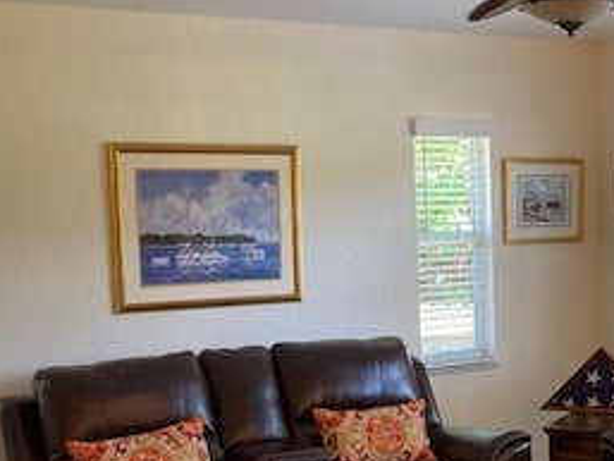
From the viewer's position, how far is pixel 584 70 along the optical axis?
20.1 ft

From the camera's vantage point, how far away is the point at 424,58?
5.70 meters

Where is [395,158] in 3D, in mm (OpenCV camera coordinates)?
(430, -345, 5627)

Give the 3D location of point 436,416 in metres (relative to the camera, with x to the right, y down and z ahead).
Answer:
(0.57, 0.83, 5.07)

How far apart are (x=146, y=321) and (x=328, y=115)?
1266mm

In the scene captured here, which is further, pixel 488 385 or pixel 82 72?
pixel 488 385

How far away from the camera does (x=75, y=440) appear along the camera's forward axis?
14.6 feet

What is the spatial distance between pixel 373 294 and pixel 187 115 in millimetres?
1222

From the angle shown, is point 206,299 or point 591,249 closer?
point 206,299

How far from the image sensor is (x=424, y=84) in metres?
5.69

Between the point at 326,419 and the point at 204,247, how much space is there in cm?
96

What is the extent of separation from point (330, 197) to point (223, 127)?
1.96 ft

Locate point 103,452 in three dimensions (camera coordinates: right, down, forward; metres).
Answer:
(-0.73, 0.81, 4.32)

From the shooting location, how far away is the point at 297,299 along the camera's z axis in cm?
539

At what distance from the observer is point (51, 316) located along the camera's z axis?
4.92m

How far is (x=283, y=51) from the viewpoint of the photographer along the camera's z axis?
5.37 meters

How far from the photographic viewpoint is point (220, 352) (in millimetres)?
4943

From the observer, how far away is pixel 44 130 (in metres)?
4.91

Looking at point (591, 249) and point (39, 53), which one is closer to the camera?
point (39, 53)

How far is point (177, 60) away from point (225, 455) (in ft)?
5.59

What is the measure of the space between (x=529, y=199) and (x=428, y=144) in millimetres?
644
